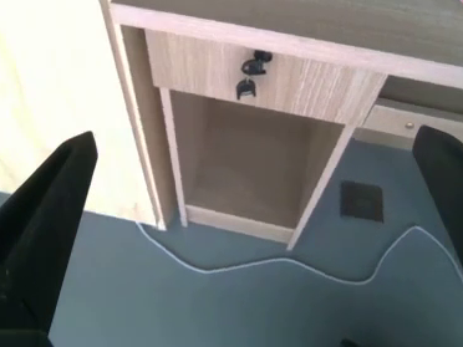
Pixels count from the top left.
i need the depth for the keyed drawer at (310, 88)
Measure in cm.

About 51.1 centimeters from the camera.

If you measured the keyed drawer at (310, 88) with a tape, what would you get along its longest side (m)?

That's around 0.283 meters.

